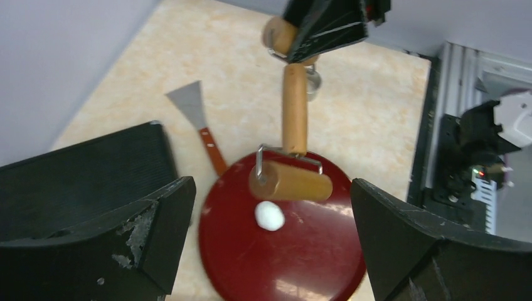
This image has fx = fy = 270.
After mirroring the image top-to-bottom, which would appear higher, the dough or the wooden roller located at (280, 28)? the dough
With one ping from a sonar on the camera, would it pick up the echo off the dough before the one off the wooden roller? no
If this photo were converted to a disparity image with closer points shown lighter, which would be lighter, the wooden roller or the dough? the wooden roller
